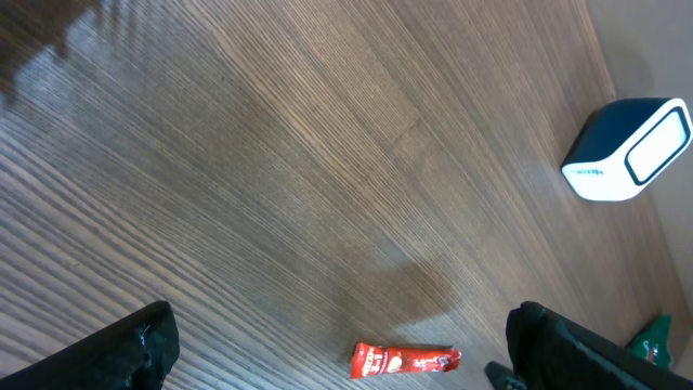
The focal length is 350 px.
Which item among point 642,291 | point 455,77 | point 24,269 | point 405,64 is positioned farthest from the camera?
point 642,291

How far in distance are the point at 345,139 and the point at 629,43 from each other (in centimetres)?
40.6

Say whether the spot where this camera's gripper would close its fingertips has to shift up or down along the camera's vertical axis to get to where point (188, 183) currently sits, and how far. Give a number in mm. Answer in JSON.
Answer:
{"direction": "up", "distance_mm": 42}

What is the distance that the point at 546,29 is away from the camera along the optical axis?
0.402m

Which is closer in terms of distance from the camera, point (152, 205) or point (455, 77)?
point (152, 205)

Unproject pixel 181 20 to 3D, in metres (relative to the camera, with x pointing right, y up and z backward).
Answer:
(-0.108, 0.115, -0.228)

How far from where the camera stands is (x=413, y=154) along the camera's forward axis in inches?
13.27

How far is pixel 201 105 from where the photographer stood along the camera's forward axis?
0.242 m

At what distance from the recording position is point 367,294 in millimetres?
337

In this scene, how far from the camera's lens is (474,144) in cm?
37.5

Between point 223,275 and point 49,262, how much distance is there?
106 mm

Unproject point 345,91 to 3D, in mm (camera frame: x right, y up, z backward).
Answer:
(-1, 87, -293)

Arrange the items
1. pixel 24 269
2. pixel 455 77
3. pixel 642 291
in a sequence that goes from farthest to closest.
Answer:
pixel 642 291 > pixel 455 77 > pixel 24 269

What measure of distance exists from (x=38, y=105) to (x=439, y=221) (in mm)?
330

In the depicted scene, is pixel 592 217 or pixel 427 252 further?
pixel 592 217

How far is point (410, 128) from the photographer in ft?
1.086

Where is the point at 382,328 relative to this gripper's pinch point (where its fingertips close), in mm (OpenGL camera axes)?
(37, -100, -258)

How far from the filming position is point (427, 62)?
0.328 m

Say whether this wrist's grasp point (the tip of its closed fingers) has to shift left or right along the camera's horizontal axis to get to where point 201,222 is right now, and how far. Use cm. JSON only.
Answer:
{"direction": "left", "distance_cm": 10.4}

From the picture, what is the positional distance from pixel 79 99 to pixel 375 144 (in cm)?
21.4

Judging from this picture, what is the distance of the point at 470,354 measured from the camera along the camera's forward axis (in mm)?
428

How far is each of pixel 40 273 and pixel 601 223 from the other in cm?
65.9

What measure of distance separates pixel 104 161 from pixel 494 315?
1.433 ft

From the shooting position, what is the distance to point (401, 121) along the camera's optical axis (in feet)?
1.064

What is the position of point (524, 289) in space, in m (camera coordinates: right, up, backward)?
(0.235, -0.124, -0.462)

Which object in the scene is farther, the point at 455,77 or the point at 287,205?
the point at 455,77

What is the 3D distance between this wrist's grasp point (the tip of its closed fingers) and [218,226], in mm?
190
